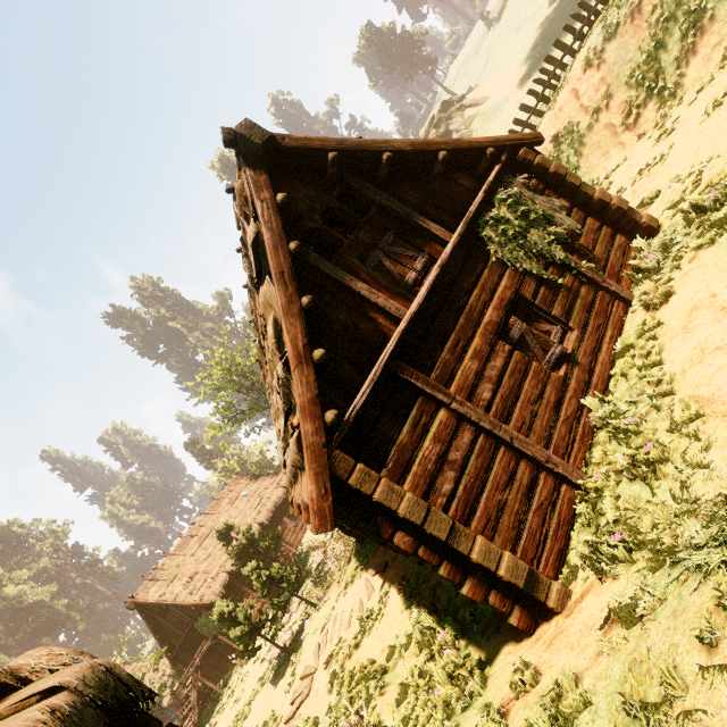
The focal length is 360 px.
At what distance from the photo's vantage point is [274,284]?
5.57m

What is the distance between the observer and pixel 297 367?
5121 millimetres

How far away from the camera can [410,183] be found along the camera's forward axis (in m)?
7.63

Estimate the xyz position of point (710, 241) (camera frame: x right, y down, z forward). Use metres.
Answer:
(5.71, -2.01, 5.98)

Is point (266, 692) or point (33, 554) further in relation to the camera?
point (33, 554)

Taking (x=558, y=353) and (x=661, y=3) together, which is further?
(x=661, y=3)

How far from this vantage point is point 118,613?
77.8m

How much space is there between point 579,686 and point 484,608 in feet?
11.0

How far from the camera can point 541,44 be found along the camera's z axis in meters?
41.6

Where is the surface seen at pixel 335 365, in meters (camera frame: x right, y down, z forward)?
(-0.45, 0.03, 5.85)

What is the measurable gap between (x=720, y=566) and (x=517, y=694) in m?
2.50

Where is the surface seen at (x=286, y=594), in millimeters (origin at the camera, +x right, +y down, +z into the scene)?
(-4776, 14398, 22641)

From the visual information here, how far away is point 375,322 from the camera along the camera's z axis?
629 cm

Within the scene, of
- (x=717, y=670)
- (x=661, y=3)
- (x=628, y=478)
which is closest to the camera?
(x=717, y=670)

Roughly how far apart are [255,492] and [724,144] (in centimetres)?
3272

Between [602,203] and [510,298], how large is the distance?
11.4 feet

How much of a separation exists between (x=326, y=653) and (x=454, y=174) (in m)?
13.6

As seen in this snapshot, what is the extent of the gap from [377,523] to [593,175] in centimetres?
1585

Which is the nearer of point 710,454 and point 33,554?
point 710,454

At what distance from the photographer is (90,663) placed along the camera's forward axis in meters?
3.68

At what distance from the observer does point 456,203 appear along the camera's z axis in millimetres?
7691

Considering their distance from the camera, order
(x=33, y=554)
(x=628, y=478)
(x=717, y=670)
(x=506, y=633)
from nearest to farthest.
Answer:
(x=717, y=670) → (x=628, y=478) → (x=506, y=633) → (x=33, y=554)

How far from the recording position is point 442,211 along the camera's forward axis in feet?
24.7
